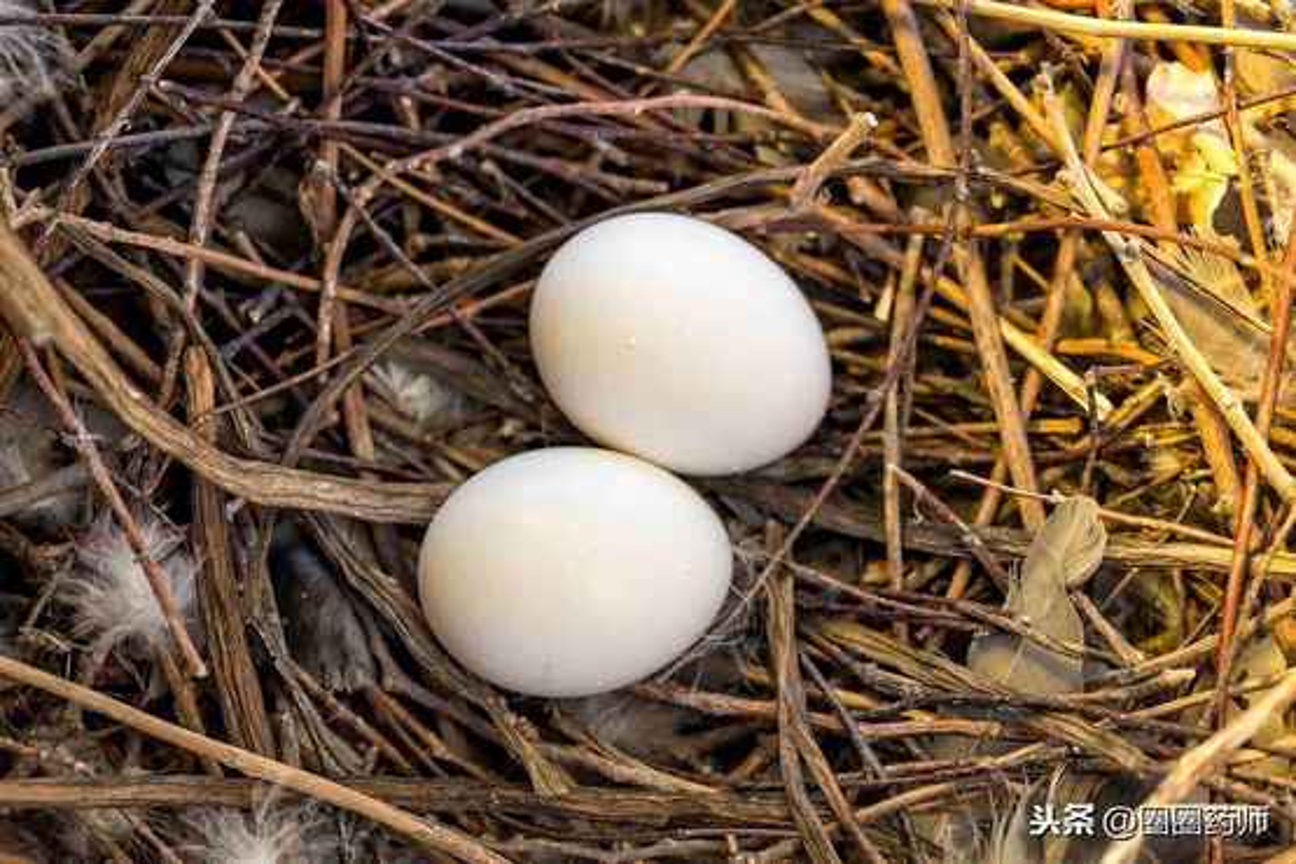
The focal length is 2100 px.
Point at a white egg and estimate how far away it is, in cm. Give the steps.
Position in the image: (573, 570)
Opposite edges: (421, 584), (732, 556)
Size in pixels = √((732 - 421)² + (584 - 556)²) = 312 px
Actual size ≈ 3.8 cm
Depth = focal length · actual size / size in pixels = 2100 · 3.8 / 312 = 25.6 cm
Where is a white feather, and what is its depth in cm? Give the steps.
Position in the image: (127, 584)
Opposite edges: (94, 638), (166, 526)
Size in pixels = √((166 - 94)² + (638 - 526)²) = 133 px
Actual size ≈ 1.7 cm
Depth = focal length · actual size / size in pixels = 2100 · 1.7 / 133 = 26.8 cm
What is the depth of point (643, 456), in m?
0.268
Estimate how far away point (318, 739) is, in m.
0.262
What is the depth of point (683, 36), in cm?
29.6
